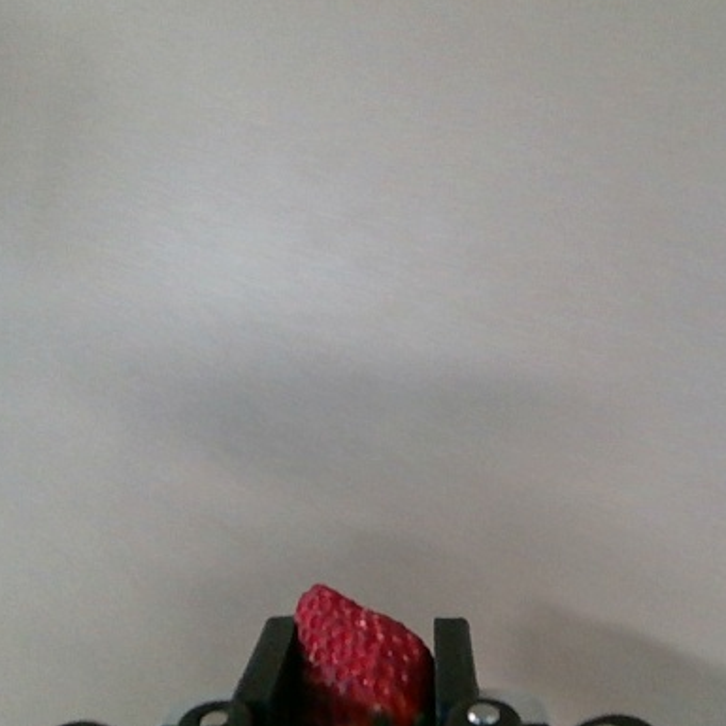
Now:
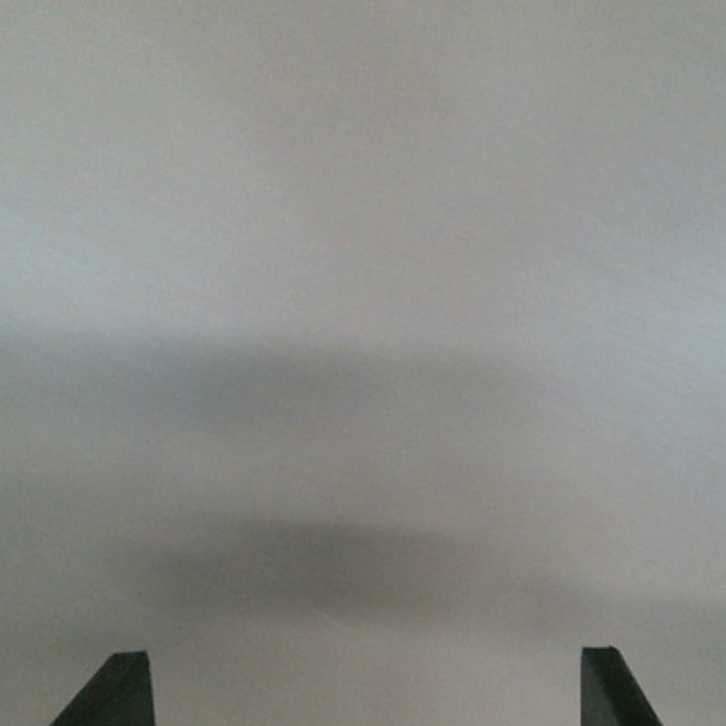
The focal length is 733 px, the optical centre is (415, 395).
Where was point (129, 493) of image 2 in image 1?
out of view
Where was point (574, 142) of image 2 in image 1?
out of view
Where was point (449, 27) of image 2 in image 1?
out of view
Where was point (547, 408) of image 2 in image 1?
out of view
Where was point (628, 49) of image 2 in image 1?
out of view
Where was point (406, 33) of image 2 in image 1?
out of view
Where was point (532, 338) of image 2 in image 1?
out of view
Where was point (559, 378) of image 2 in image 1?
out of view
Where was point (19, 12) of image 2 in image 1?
out of view
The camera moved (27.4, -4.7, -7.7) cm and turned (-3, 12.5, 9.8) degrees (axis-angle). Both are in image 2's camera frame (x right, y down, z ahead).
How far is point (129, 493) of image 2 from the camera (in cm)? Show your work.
In image 1: out of view, so can't triangulate
Depth: about 28.6 cm
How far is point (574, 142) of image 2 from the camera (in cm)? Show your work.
In image 1: out of view, so can't triangulate
Depth: about 25.9 cm
